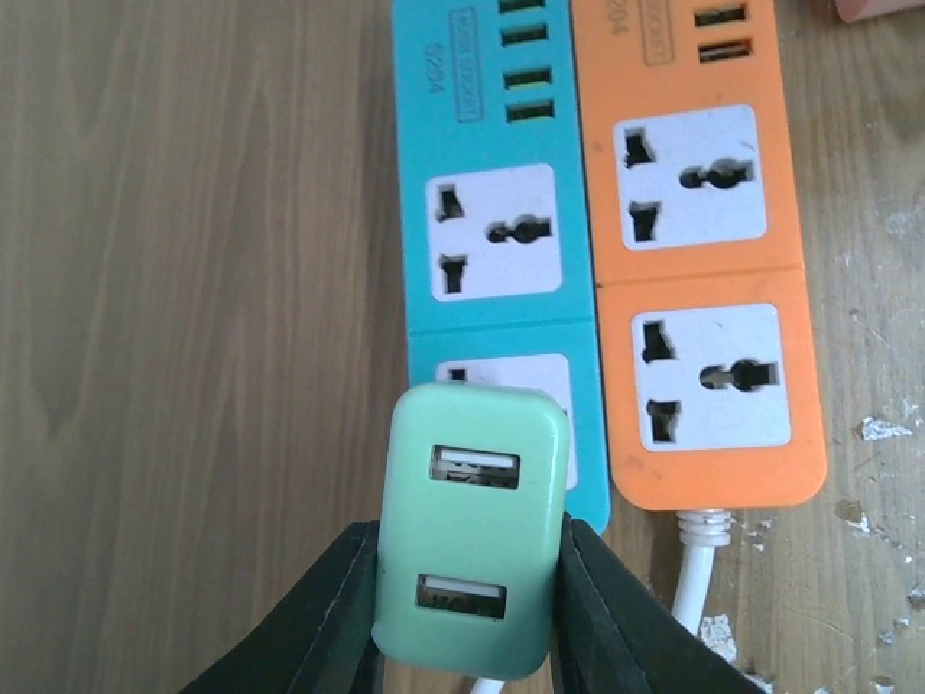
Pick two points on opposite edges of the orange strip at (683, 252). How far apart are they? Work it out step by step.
Physical span ≈ 4.8 cm
Edge pixels: (595, 260), (800, 242)
Span in the image = √((800 − 595)² + (260 − 242)²) = 206 px
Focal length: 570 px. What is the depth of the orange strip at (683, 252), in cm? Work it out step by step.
Depth = focal length × physical span ÷ span in the image = 570 × 4.8 ÷ 206 = 13.3 cm
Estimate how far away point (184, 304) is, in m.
0.20
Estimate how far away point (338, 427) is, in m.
0.18
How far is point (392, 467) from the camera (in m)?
0.08
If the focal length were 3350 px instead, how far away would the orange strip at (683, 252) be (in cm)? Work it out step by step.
Depth = focal length × physical span ÷ span in the image = 3350 × 4.8 ÷ 206 = 78.1 cm
